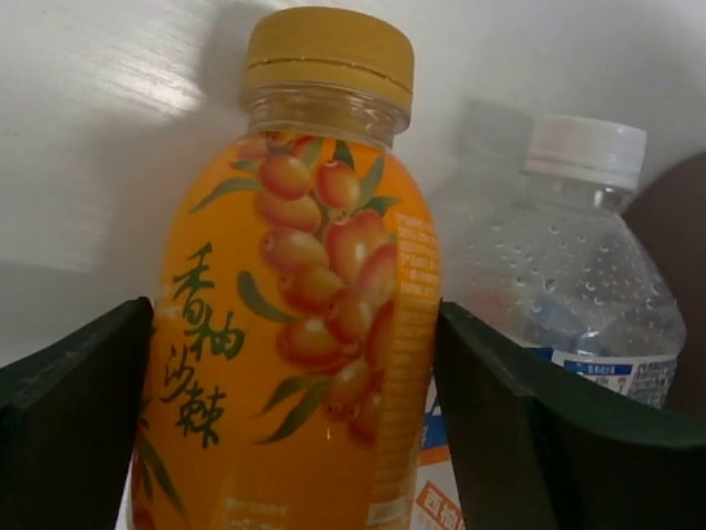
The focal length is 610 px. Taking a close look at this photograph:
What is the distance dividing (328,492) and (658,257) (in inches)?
6.58

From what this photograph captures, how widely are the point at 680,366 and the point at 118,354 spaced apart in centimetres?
17.6

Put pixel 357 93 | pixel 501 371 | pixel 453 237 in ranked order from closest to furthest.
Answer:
pixel 501 371 → pixel 357 93 → pixel 453 237

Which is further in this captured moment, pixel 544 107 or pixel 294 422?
pixel 544 107

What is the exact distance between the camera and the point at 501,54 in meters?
0.191

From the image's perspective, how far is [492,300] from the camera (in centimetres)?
16.6

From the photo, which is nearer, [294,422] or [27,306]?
[294,422]

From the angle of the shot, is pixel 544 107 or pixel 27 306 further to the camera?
pixel 544 107

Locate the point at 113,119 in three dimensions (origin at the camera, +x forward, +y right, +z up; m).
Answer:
(0.140, -0.057, 0.035)

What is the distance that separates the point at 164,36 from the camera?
14.0 cm

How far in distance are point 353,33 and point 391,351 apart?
6.3 cm

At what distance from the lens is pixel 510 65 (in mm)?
194

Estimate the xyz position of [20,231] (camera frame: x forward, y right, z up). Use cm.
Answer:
(13.7, -7.8, 0.8)

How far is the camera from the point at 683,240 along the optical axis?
0.218 m

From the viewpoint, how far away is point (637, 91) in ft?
0.744

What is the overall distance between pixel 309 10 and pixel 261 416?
80 mm

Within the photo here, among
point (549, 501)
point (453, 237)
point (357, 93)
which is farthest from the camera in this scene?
point (453, 237)

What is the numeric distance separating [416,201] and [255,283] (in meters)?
0.040

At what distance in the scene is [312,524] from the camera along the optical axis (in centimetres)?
10.5

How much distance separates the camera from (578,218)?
0.556 ft

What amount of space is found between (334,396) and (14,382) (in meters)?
0.052

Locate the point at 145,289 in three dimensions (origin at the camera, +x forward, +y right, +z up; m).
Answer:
(0.156, -0.054, -0.007)

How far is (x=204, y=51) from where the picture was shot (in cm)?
14.6
